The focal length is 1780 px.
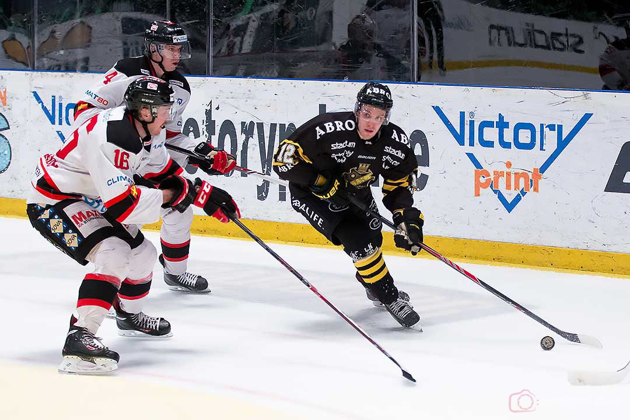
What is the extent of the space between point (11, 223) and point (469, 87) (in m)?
3.79

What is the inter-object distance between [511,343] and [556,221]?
2.53 meters

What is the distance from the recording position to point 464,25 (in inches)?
444

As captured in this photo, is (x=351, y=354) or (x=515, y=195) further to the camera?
(x=515, y=195)

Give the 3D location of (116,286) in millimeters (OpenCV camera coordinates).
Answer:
(-673, 260, 6016)

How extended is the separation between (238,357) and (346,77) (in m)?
5.43

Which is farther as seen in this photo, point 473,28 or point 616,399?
point 473,28

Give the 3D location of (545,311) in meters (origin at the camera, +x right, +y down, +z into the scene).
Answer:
(1.02, 0.45, 7.89)

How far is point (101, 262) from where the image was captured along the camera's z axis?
19.6 feet

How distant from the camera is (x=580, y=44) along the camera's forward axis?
10.7 m

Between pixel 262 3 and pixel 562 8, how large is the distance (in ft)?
7.86

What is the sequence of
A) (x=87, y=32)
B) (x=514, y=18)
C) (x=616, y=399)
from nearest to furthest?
(x=616, y=399) < (x=514, y=18) < (x=87, y=32)

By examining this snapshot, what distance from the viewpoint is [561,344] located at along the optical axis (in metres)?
6.85

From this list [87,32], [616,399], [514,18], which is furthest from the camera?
[87,32]

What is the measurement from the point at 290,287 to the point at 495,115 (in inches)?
61.4

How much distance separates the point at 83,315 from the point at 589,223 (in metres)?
3.91

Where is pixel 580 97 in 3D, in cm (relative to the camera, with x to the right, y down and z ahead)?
(137, -58, 914)

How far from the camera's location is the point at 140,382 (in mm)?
5840

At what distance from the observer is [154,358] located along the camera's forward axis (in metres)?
6.43

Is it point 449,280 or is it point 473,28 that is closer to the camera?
point 449,280

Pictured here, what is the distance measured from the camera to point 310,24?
471 inches

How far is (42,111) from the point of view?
40.3ft

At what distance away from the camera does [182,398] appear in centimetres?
555
